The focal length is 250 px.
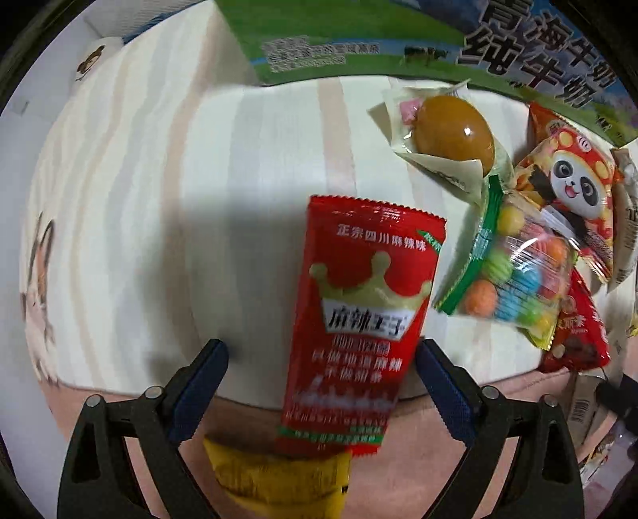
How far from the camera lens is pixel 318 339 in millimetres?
98

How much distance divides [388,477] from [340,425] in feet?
0.207

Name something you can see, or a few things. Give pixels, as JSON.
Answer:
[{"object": "milk carton", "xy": [359, 36]}, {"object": "pale striped cloth", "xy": [167, 191]}, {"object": "red sachet", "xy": [359, 319]}]

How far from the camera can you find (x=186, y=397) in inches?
2.67

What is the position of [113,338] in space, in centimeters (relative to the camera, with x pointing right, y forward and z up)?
(-14.3, 12.1, -4.3)

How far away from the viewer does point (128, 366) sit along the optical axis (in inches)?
4.71

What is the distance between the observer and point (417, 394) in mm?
112

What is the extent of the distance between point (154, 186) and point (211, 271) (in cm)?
7.8

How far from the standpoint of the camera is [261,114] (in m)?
0.128

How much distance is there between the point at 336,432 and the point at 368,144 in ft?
0.496

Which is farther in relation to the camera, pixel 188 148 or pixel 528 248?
pixel 188 148

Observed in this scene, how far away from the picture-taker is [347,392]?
0.099m

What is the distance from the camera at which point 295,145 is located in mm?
126

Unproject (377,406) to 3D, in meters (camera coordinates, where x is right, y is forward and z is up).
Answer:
(0.026, 0.099, -0.060)

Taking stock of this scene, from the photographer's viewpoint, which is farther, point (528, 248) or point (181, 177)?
point (181, 177)

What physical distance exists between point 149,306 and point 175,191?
0.237ft

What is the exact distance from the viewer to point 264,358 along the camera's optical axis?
117mm
